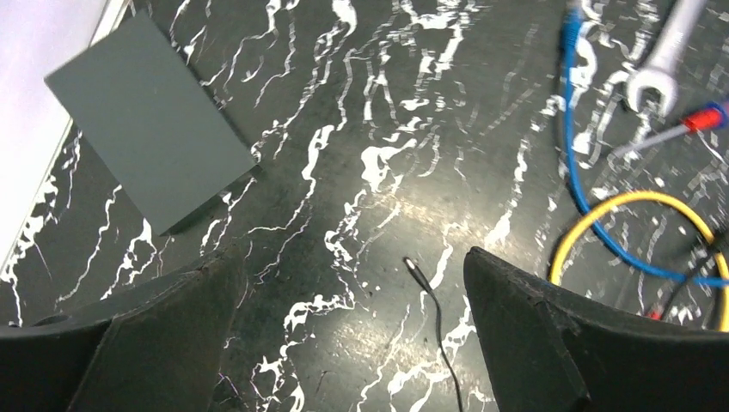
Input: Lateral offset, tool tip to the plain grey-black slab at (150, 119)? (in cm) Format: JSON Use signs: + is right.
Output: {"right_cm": -16.7}
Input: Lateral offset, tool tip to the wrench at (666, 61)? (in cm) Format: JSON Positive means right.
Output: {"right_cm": 28.0}
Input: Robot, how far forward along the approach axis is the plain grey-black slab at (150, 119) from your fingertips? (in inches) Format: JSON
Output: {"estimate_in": 6.6}
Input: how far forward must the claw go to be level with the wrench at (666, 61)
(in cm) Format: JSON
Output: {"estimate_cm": 23.2}
